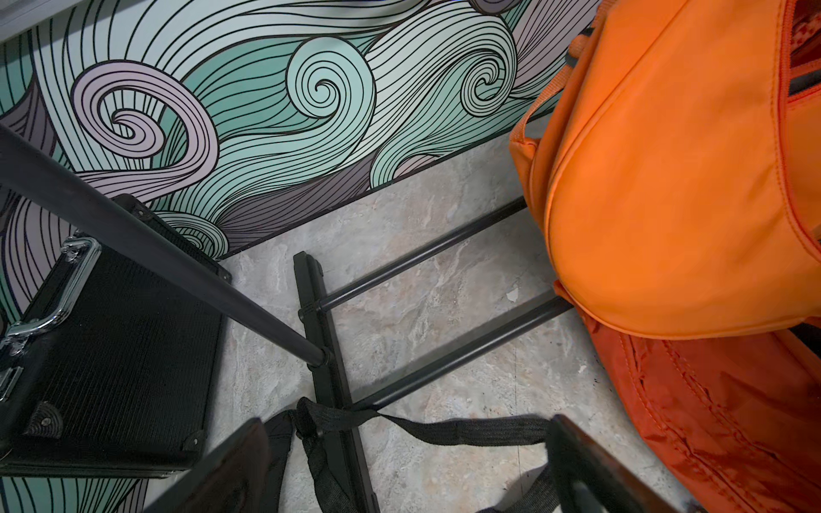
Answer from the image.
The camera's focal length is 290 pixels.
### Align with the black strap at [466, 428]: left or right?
Right.

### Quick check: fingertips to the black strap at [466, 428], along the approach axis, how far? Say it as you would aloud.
One hundred forty-nine millimetres.

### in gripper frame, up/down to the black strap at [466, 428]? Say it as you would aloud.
Down: two hundred seventeen millimetres.

